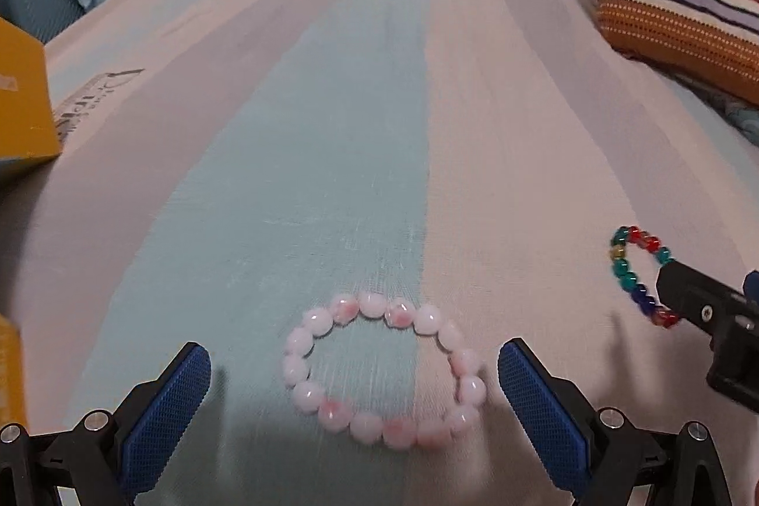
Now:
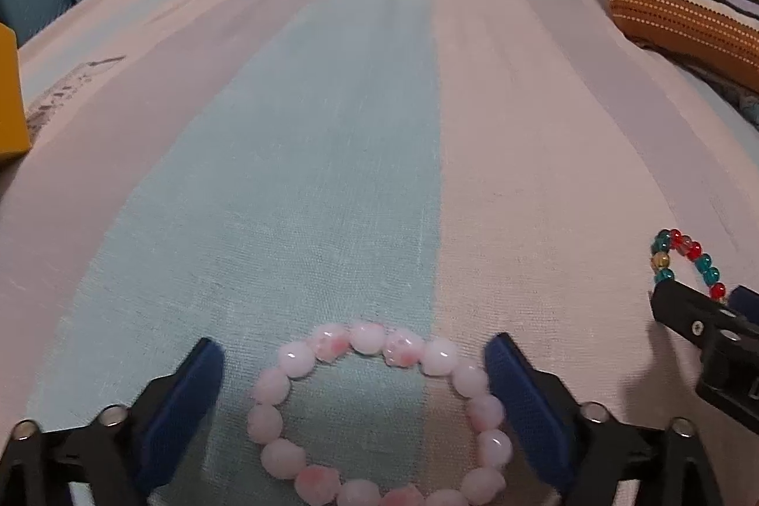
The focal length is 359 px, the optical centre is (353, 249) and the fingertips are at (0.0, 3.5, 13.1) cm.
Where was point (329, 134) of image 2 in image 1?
[335, 146]
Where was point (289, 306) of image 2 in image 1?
[309, 282]
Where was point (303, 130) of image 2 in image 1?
[314, 143]
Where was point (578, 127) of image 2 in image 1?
[552, 138]
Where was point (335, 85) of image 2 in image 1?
[340, 102]
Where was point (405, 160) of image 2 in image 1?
[399, 168]
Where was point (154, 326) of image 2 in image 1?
[197, 301]
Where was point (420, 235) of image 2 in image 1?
[411, 228]
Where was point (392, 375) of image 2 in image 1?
[391, 333]
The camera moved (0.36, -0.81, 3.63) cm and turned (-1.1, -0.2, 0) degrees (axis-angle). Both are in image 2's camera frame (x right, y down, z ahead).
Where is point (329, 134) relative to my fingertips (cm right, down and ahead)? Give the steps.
In image 1: (335, 146)
Lens distortion: small
With the camera's turn undone = (335, 146) rotated by (1.1, 0.2, 0) degrees = (336, 139)
Disparity in x = 336 − 329 = 7 px, too small to triangulate
Depth ≈ 18.3 cm
Right of the camera ≈ -1.3 cm
Down from the camera ≈ -6.1 cm
From the fingertips = (right, down, depth) − fingertips = (-1.3, -6.1, 18.3) − (0.0, 3.5, 13.1) = (-1.3, -9.6, 5.2) cm
Between the fingers? no
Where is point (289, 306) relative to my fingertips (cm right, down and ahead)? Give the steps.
In image 1: (309, 282)
Lens distortion: small
With the camera's turn undone = (309, 282) rotated by (1.1, 0.2, 0) degrees = (310, 275)
Disparity in y = 275 − 306 = -31 px
Pixels from centre = 275 − 249 = 26 px
Depth = (focal length × move down − pixels from centre × move ahead) / disparity = (359 × (-0.81) − 26 × 3.63) / (-31) = (-290.79 − 94.38) / (-31) = -385.17 / (-31) = 12.4 cm
Right of the camera = (x − centre x) × depth / focal length = (289 − 353) × 12.4 / 359 = -2.2 cm
Down from the camera = (y − centre y) × depth / focal length = (306 − 249) × 12.4 / 359 = 2.0 cm
From the fingertips = (right, down, depth) − fingertips = (-2.2, 2.0, 12.4) − (0.0, 3.5, 13.1) = (-2.2, -1.5, -0.7) cm
Between the fingers? maybe
